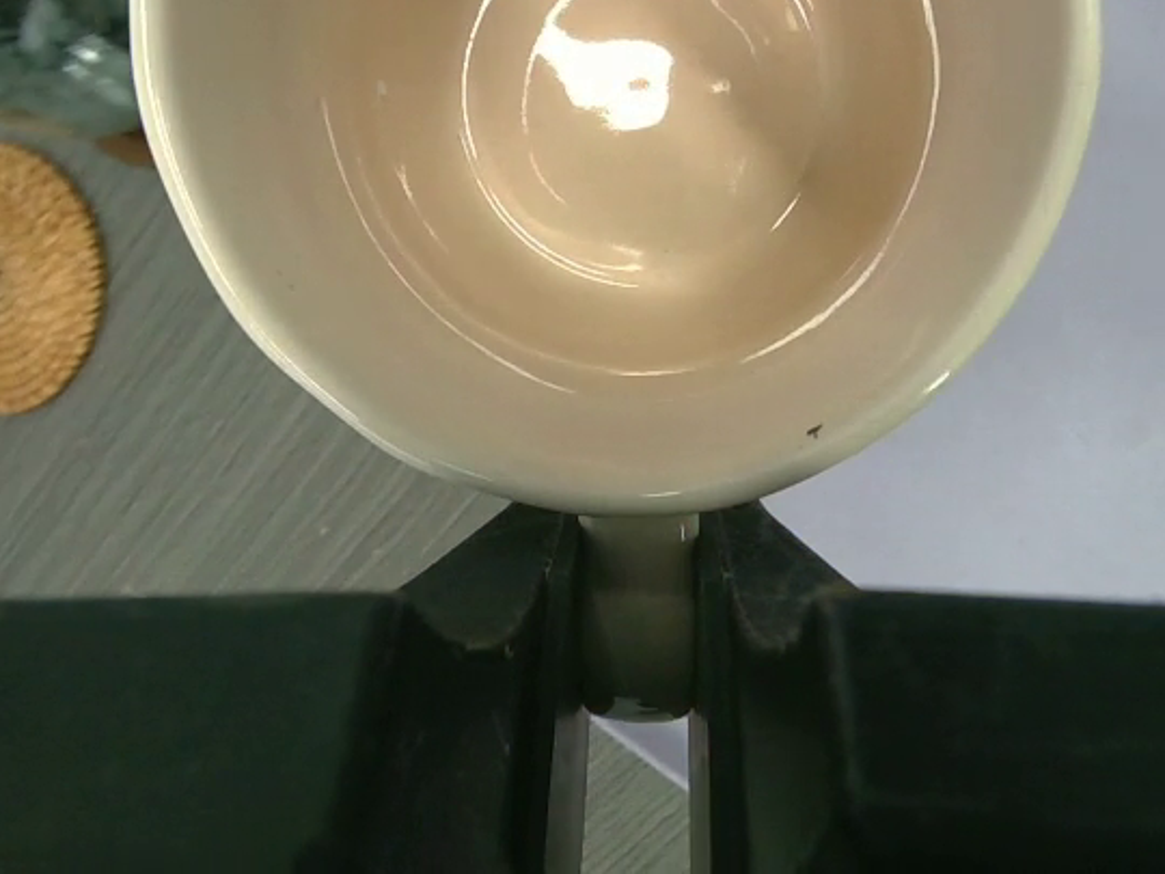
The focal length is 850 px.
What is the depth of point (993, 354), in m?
0.227
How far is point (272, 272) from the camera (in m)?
0.091
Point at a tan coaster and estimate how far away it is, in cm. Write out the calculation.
Pixel: (31, 268)
Edges: (31, 154), (31, 408)
Apparent size = 408 - 154 = 254 px
Physical size ≈ 10.0 cm
Distance = focal length × physical size / apparent size = 850 × 10.0 / 254 = 33.5 cm
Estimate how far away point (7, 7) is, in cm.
21.6
